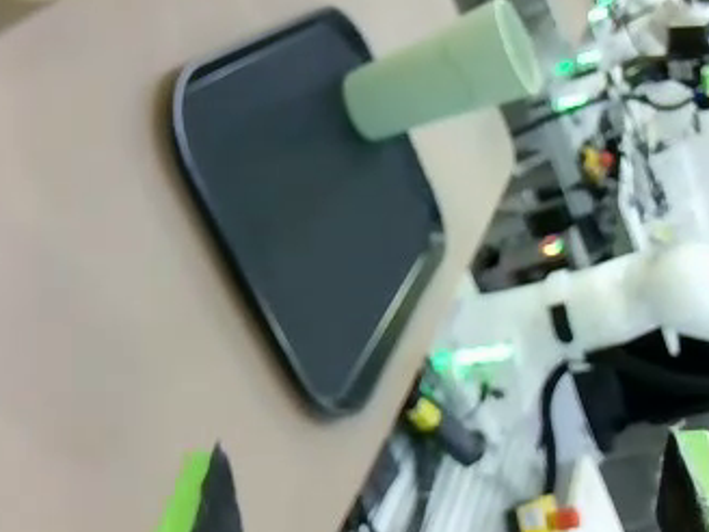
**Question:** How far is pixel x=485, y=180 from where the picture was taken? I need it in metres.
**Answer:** 0.979 m

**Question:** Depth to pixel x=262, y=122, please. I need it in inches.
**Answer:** 22.2 in

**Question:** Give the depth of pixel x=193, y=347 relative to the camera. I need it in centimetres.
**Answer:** 44.0 cm

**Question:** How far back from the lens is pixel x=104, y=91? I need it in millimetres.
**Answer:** 425 mm

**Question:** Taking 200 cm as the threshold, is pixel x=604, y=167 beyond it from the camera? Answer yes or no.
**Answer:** yes

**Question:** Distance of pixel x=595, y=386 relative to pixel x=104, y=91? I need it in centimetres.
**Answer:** 240.2 cm

